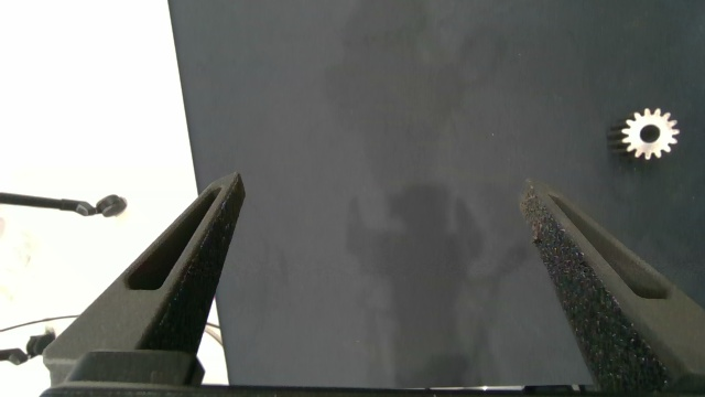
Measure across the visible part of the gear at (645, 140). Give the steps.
Actual size ≈ 4.0 cm
Edge pixels: (637, 157), (661, 113)
Size in the image = √((661 − 637)² + (157 − 113)²) = 50 px
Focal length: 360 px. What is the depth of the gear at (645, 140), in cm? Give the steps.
Distance = focal length × actual size ÷ size in the image = 360 × 4.0 ÷ 50 = 28.8 cm
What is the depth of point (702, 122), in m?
0.310
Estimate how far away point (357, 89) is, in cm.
36.0
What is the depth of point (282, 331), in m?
0.395
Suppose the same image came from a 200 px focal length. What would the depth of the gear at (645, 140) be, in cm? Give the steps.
Distance = focal length × actual size ÷ size in the image = 200 × 4.0 ÷ 50 = 16.0 cm
